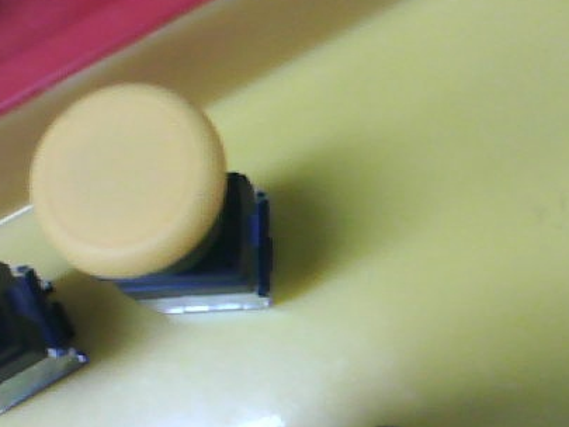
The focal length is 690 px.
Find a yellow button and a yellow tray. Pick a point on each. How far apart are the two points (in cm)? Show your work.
Yellow button: at (127, 176), depth ≈ 13.1 cm
Yellow tray: at (484, 155), depth ≈ 19.9 cm
Offset in the image plane ≈ 9.1 cm
Depth offset = 19.9 - 13.1 = 6.8 cm
Straight-line distance = √(offset in the image plane² + depth offset²) = √(9.1² + 6.8²) = 11.4 cm
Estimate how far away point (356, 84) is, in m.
0.21
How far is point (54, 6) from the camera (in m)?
0.23
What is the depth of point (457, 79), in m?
0.20
